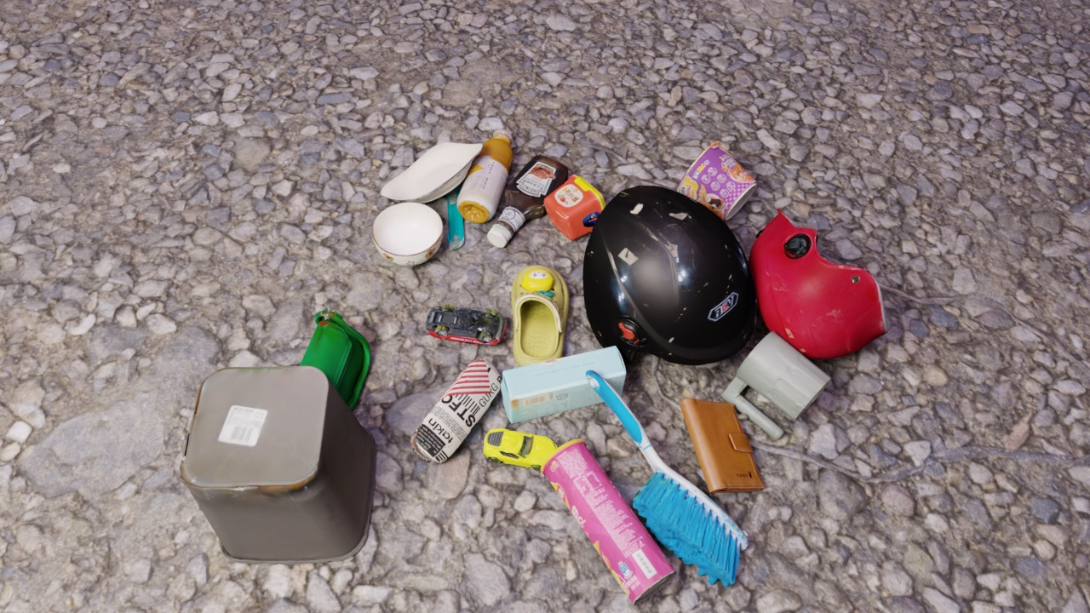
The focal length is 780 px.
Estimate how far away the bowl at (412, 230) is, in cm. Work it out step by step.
Edge pixels: (372, 234), (443, 234)
Real size parallel to the image plane ≈ 11.6 cm
Size in the image = 443 - 372 = 71 px
Distance from the camera = focal length * real size / size in the image = 780 * 11.6 / 71 = 127.4 cm
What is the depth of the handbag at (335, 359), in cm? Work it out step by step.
Edge pixels: (325, 308), (351, 409)
Real size parallel to the image plane ≈ 14.8 cm
Size in the image = sqrt((351 - 325)^2 + (409 - 308)^2) = 104 px
Distance from the camera = focal length * real size / size in the image = 780 * 14.8 / 104 = 111.0 cm
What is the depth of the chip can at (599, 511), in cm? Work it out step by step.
Edge pixels: (557, 447), (655, 589)
Real size parallel to the image plane ≈ 22.3 cm
Size in the image = sqrt((655 - 557)^2 + (589 - 447)^2) = 173 px
Distance from the camera = focal length * real size / size in the image = 780 * 22.3 / 173 = 100.5 cm
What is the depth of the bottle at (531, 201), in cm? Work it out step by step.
Edge pixels: (553, 157), (497, 247)
Real size parallel to the image plane ≈ 18.1 cm
Size in the image = sqrt((553 - 497)^2 + (247 - 157)^2) = 106 px
Distance from the camera = focal length * real size / size in the image = 780 * 18.1 / 106 = 133.2 cm
